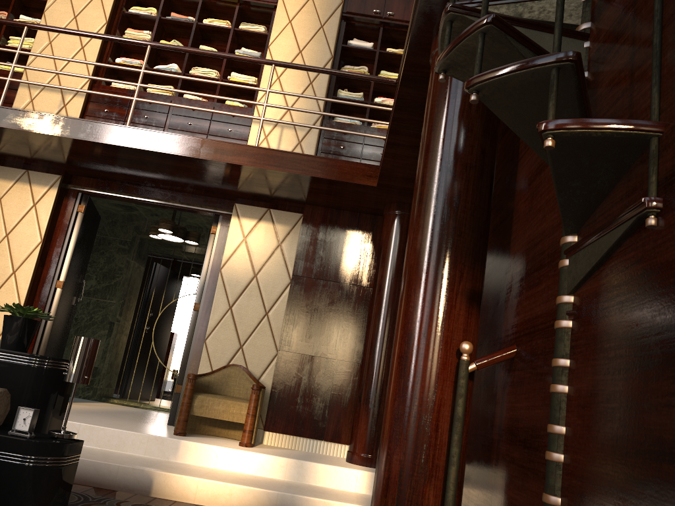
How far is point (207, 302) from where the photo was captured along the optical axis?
16.0 feet

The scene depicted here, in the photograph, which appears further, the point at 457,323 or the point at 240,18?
the point at 240,18

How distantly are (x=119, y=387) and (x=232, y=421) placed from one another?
2.58 metres

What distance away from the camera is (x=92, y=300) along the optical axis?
632 centimetres

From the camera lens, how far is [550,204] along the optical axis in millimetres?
1832

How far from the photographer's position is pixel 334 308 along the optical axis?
464 centimetres

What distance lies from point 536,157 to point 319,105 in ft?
11.1

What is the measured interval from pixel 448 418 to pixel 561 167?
982mm

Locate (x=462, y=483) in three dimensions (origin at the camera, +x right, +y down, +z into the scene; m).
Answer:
(0.43, 0.79, 2.00)

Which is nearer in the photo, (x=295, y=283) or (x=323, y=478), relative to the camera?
(x=323, y=478)

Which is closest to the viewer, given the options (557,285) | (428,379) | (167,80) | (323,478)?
(557,285)

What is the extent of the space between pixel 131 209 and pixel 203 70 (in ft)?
5.93

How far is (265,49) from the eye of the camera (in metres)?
5.44

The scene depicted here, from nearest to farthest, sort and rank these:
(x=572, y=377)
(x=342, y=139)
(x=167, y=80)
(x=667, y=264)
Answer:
(x=667, y=264) < (x=572, y=377) < (x=342, y=139) < (x=167, y=80)

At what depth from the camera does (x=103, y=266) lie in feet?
21.1

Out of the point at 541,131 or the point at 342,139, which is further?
the point at 342,139

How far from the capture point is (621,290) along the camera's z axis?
1270mm

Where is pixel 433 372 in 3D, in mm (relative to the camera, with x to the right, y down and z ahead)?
(329, 410, 2002)

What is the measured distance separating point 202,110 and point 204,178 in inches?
21.3

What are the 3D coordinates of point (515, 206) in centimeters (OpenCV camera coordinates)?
(68, -18, 224)

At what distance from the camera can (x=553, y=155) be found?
1.34 meters

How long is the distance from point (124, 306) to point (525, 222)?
213 inches

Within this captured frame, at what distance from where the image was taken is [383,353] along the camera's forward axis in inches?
165
